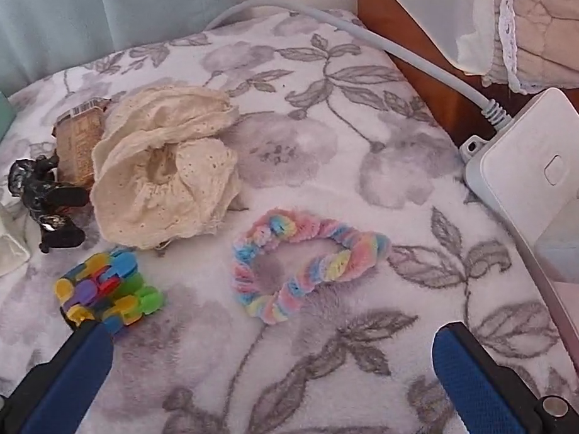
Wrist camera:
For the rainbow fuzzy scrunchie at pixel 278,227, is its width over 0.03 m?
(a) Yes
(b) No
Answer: a
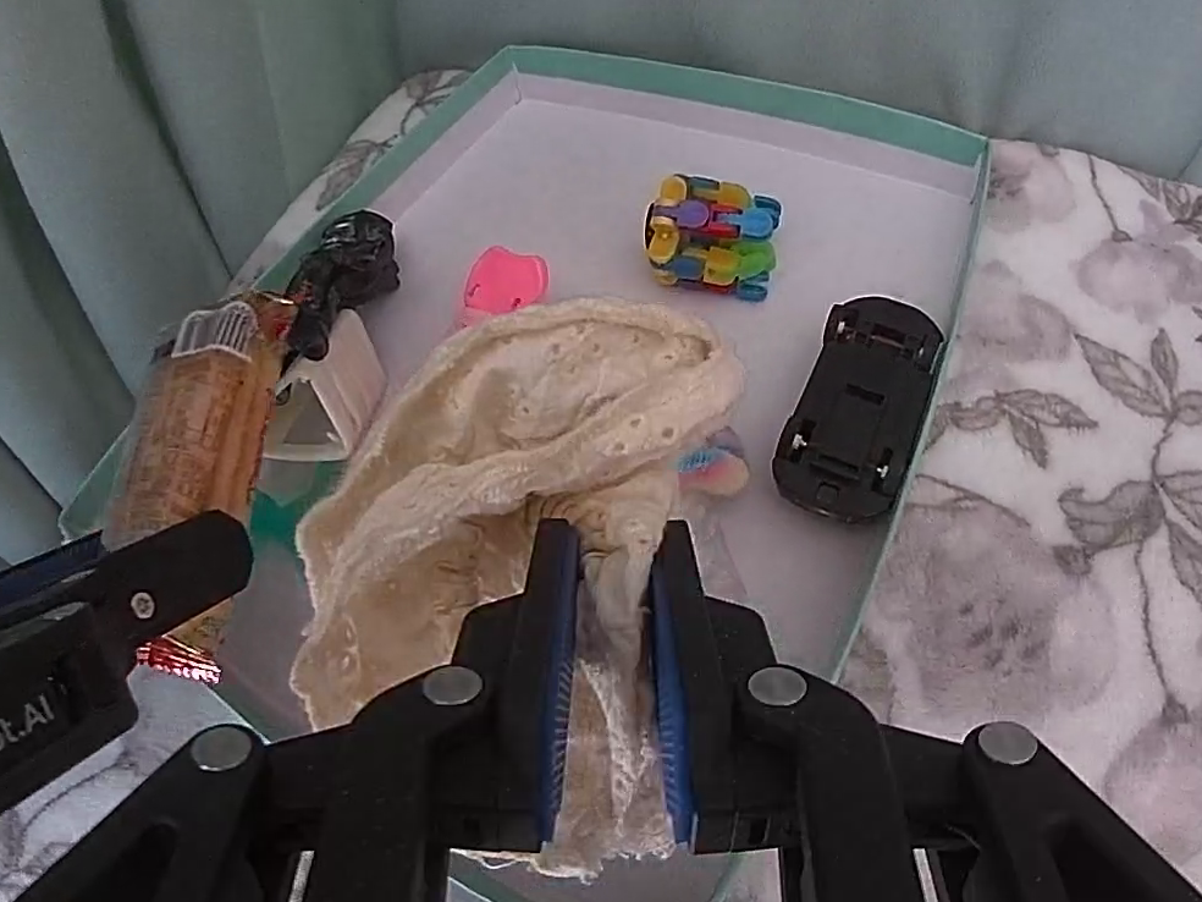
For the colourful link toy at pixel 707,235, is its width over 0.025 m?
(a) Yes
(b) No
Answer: a
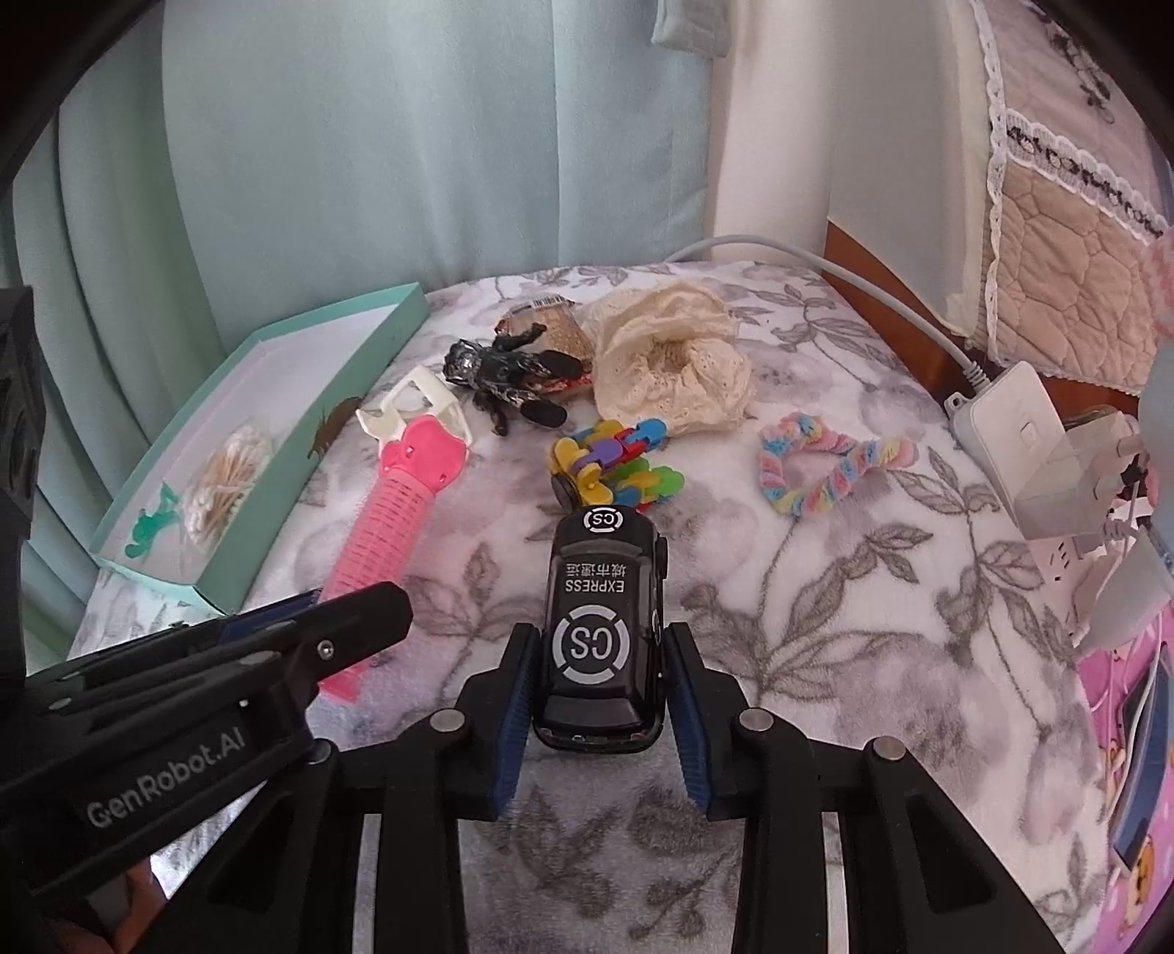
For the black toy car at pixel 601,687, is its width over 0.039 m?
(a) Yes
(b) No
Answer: b
